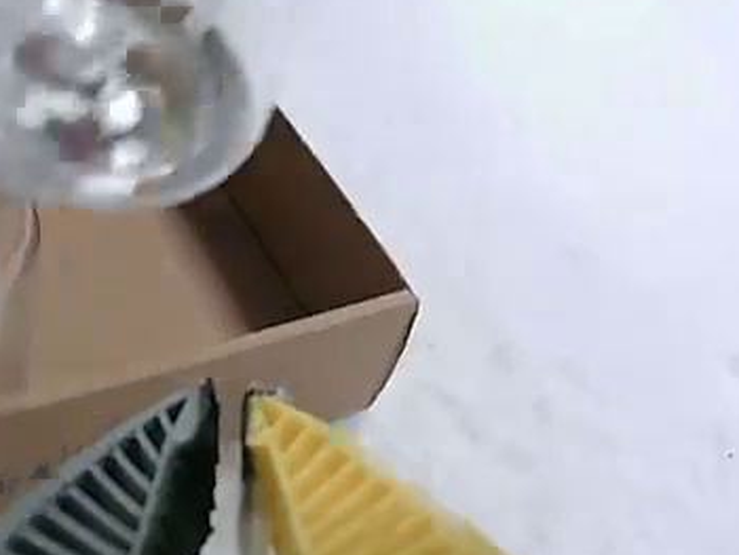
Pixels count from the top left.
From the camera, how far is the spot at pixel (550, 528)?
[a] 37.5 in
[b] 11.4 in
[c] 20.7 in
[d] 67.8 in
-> [b]
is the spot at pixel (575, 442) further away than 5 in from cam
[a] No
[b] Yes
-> [b]
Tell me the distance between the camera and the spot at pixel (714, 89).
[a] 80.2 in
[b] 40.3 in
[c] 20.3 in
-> [c]
